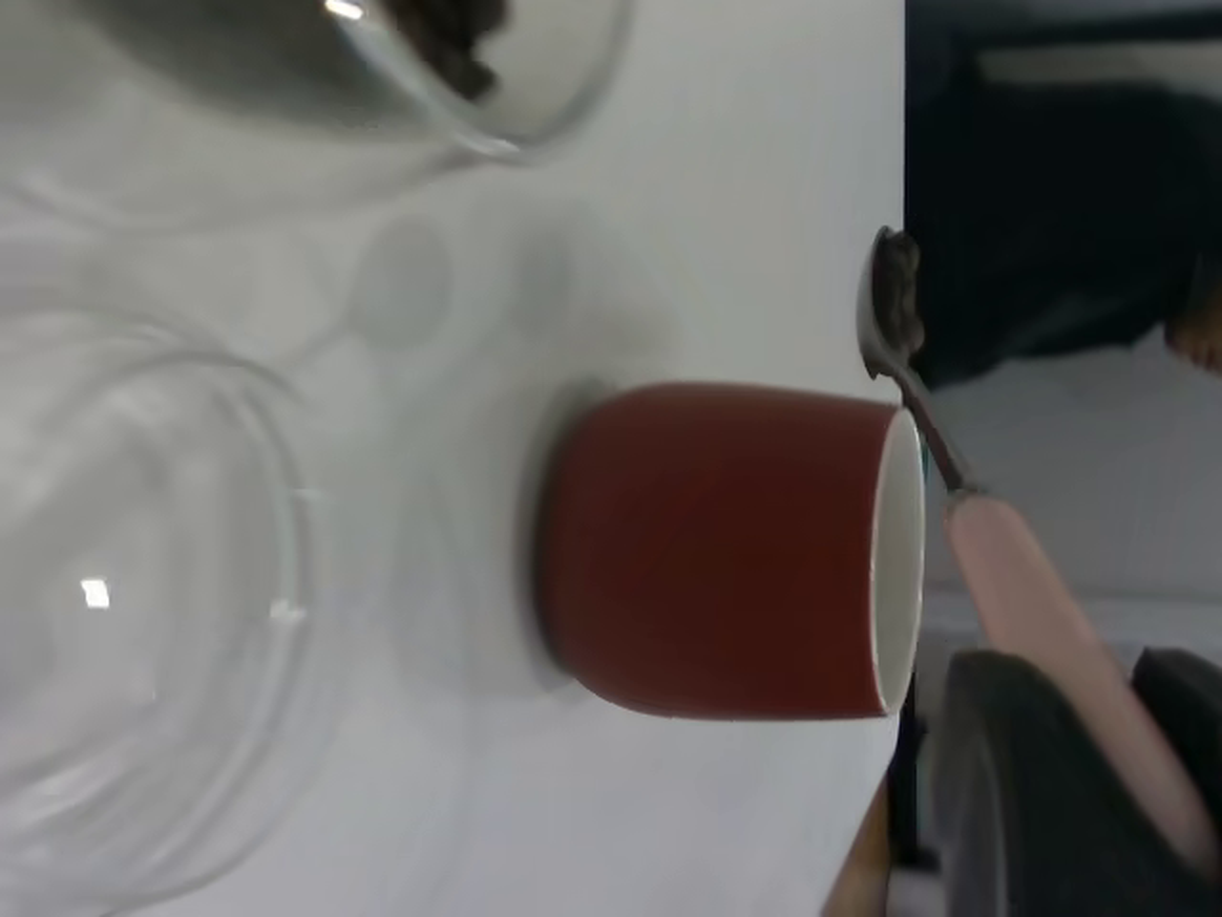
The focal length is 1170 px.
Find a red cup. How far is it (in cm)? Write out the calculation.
Position in the image: (732, 558)
Endpoints: (720, 717), (740, 387)
Apparent size = sqrt((740 - 720)^2 + (717 - 387)^2) = 331 px
Real size: about 8.6 cm
Depth = focal length * real size / apparent size = 1170 * 8.6 / 331 = 30.4 cm
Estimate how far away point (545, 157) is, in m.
0.311
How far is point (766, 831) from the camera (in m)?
0.534
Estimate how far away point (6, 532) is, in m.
0.164
